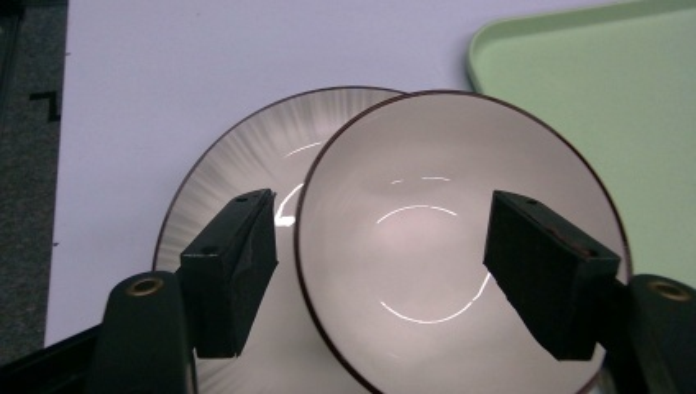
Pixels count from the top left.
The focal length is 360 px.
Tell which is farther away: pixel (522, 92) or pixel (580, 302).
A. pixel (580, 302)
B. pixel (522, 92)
B.
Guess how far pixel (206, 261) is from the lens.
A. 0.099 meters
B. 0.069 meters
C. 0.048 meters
B.
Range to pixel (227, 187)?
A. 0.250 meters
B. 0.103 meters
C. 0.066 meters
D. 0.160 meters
A.
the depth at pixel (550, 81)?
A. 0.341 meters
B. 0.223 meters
A.
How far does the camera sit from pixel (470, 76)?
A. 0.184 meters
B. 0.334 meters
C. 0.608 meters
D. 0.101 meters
B.
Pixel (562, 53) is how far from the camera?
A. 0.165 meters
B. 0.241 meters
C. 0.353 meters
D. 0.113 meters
C.
